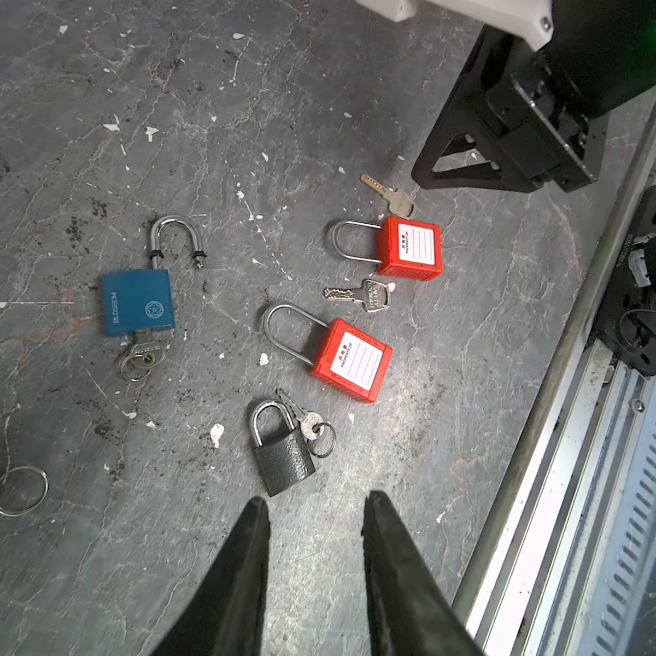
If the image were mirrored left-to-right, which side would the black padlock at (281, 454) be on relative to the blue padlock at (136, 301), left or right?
left

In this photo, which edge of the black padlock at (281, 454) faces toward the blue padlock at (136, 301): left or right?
left

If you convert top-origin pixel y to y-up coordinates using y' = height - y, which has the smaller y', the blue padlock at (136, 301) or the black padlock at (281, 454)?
the black padlock

